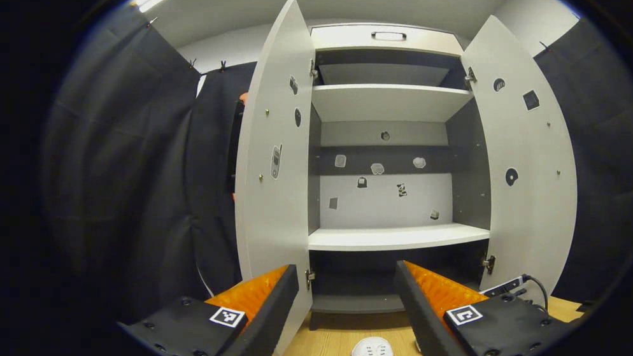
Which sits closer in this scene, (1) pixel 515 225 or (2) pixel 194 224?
(1) pixel 515 225

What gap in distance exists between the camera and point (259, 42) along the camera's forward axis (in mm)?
1179

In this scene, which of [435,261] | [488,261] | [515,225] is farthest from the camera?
[435,261]

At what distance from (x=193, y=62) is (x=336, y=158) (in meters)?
1.263

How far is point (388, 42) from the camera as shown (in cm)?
46.0

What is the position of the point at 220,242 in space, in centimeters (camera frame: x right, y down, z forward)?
(-52.0, 38.0, 94.6)

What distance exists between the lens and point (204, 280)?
2.706 feet

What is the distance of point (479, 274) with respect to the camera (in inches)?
14.05

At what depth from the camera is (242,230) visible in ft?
0.667

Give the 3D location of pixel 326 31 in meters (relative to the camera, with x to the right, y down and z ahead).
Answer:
(0.010, -0.561, 0.522)

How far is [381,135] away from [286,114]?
422 mm

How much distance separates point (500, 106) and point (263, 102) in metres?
0.470

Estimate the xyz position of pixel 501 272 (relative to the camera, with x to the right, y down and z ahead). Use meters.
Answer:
(0.388, 0.242, 0.255)

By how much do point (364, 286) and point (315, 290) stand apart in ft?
0.480

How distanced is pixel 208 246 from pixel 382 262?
83.6cm

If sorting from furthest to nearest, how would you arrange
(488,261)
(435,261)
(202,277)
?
(202,277), (435,261), (488,261)

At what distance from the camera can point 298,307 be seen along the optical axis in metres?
0.326

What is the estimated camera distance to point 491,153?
0.342 m

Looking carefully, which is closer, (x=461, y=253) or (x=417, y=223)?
(x=461, y=253)

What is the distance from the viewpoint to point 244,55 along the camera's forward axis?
113.1cm

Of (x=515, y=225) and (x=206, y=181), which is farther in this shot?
(x=206, y=181)

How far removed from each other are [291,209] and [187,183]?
0.819 meters

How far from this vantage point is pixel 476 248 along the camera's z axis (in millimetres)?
402
